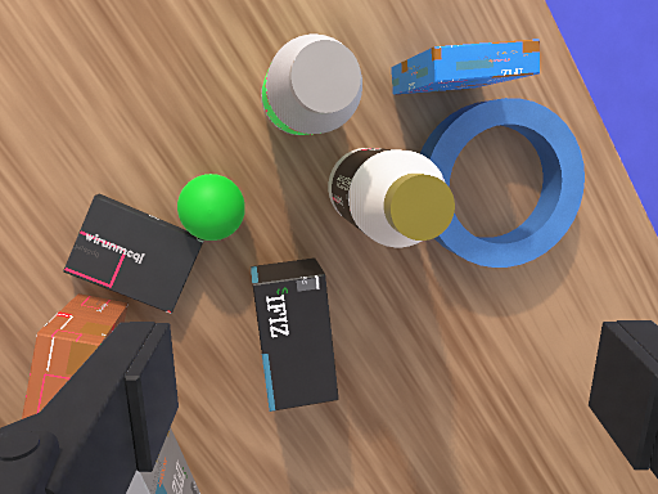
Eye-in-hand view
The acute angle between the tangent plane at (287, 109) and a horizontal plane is 67 degrees.
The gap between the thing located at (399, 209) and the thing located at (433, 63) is 3.6 cm.
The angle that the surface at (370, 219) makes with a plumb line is 26 degrees.
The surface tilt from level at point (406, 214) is 0 degrees.
